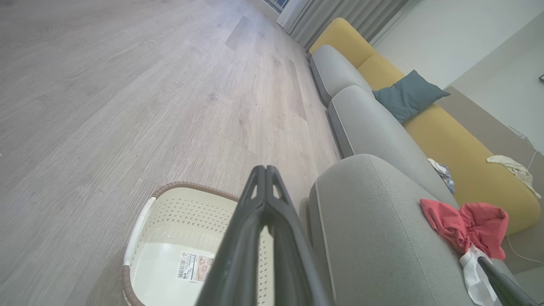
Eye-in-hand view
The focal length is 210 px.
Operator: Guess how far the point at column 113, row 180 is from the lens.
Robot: 48.5 centimetres.
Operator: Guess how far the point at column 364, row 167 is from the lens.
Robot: 66.7 centimetres.
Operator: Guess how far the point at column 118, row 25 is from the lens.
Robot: 85.4 centimetres.
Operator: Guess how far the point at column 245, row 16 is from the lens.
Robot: 240.9 centimetres.
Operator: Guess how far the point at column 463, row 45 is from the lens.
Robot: 212.7 centimetres.
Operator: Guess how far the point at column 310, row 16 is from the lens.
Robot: 341.9 centimetres.
